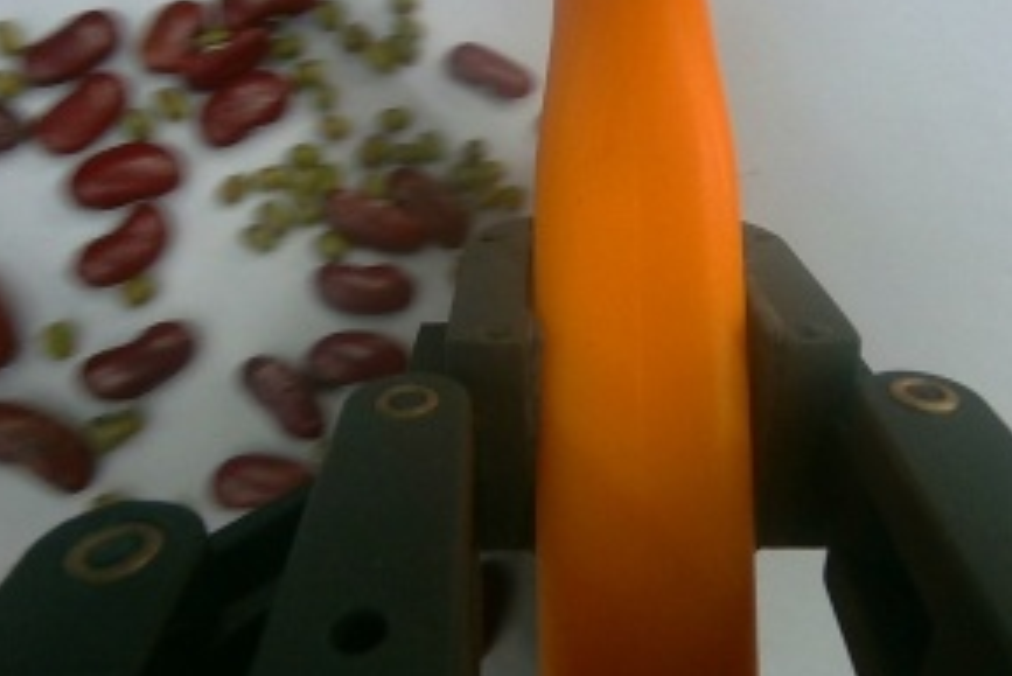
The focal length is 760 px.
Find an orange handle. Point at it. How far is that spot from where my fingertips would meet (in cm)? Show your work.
Where the fingertips would meet: pixel (622, 334), depth ~ 11.2 cm
Orange handle: pixel (639, 260), depth ~ 6.8 cm
Forward = object depth - fingertip depth = 6.8 - 11.2 = -4.4 cm
Right of the fingertips ~ -0.2 cm
Down from the fingertips ~ -0.9 cm
Total distance = sqrt(forward**2 + right**2 + down**2) = sqrt((-4.4)**2 + (-0.2)**2 + (-0.9)**2) = 4.5 cm
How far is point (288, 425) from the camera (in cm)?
12.0
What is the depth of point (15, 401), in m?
0.11
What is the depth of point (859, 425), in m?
0.07
